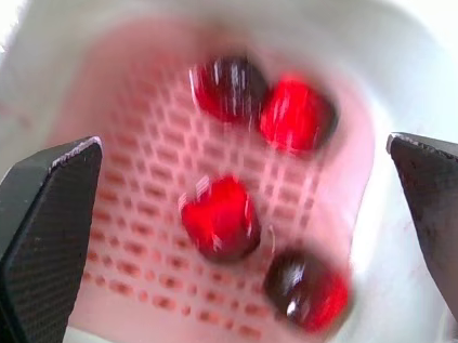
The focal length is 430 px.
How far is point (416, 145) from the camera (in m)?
0.091
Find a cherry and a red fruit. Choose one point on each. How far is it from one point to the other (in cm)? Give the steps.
Cherry: at (309, 293), depth ≈ 16.6 cm
Red fruit: at (220, 220), depth ≈ 16.4 cm
Difference in the image plane ≈ 4.6 cm
Depth difference = 16.6 - 16.4 = 0.2 cm
Distance = √(difference in the image plane² + depth difference²) = √(4.6² + 0.2²) = 4.6 cm
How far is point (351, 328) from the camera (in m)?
0.162
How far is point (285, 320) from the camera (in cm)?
16.6
